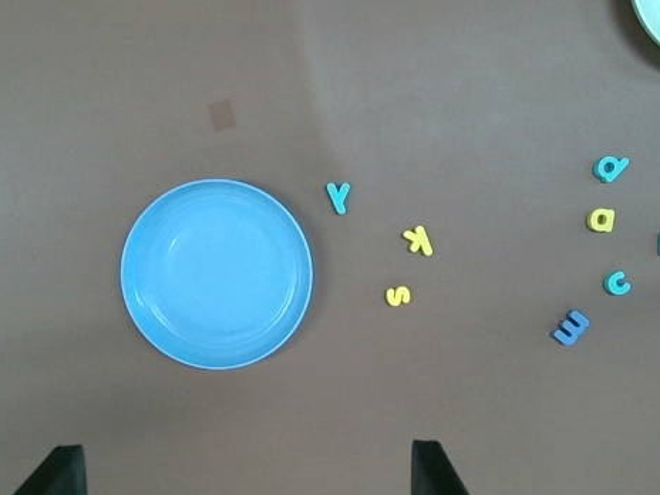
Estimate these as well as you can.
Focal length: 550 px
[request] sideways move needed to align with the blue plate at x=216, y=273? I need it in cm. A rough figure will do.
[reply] Left 6cm
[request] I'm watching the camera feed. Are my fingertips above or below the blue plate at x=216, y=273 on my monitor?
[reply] Below
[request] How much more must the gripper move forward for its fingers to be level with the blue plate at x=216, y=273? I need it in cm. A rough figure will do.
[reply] Around 42cm
